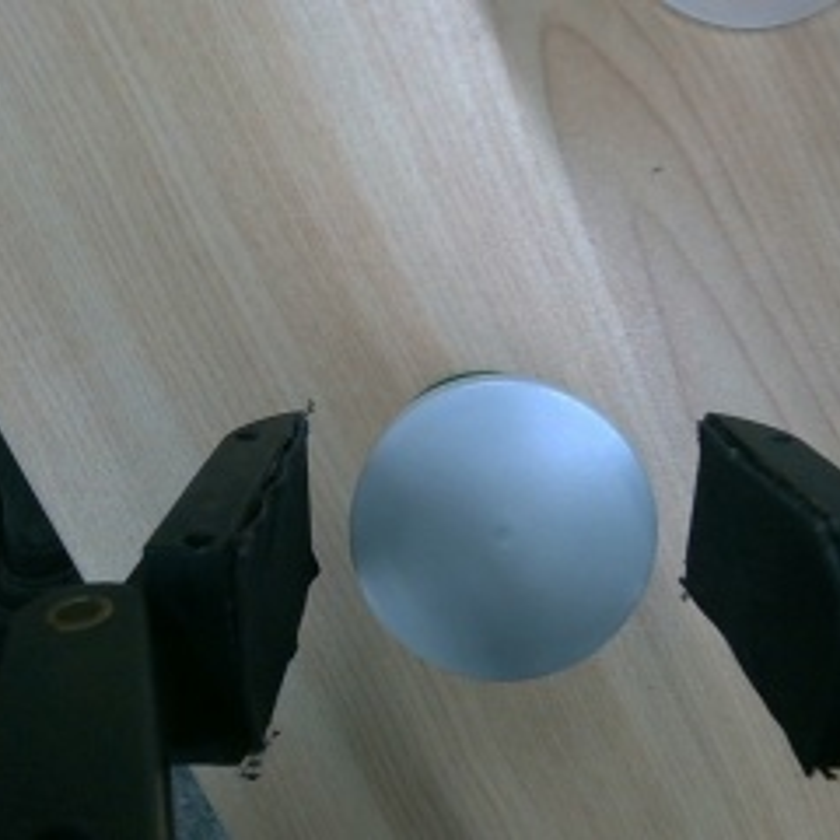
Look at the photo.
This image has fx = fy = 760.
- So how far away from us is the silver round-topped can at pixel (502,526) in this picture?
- 0.101 m
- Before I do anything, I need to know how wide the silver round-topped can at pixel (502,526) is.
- 0.041 m
